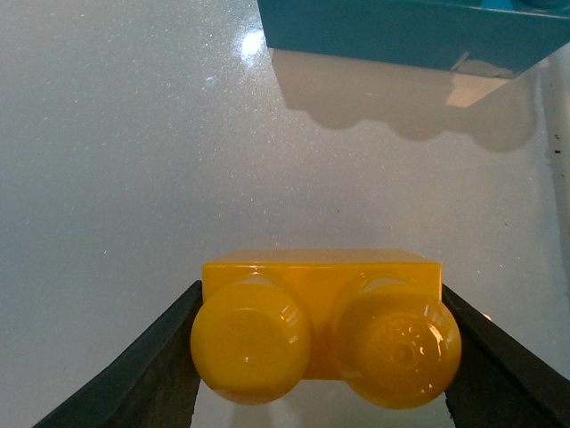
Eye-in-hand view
Identify whichever of the spot at pixel 91,35 and the spot at pixel 414,53 lies farther from the camera. Reply in plain English.

The spot at pixel 91,35 is deeper.

Locate a yellow block and estimate the distance from the camera (millimeters). (Use 'not visible' if it's out of view.)

321,277, 83 mm

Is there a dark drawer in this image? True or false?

False

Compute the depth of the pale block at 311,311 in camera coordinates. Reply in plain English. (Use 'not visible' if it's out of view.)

not visible

